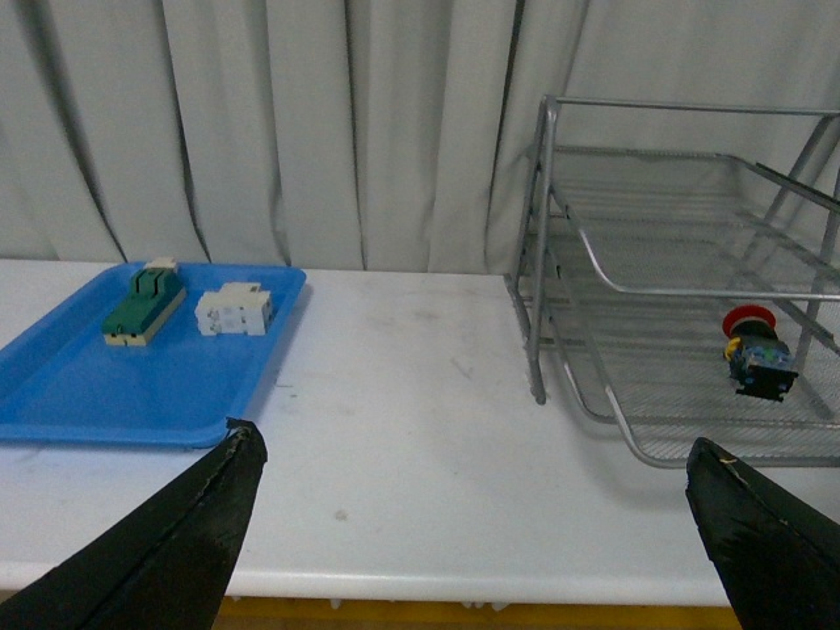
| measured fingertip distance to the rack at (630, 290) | 316 millimeters |
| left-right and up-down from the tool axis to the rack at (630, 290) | 144 millimeters to the right and 100 millimeters down |
